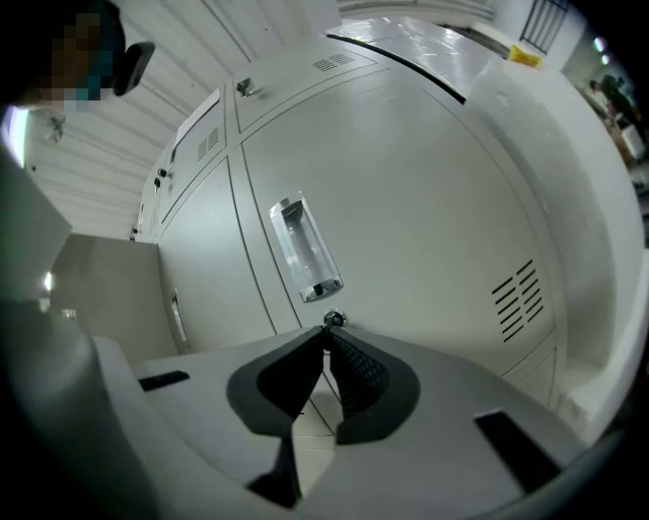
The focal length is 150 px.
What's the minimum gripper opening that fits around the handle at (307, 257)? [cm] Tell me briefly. Maybe 4.4 cm.
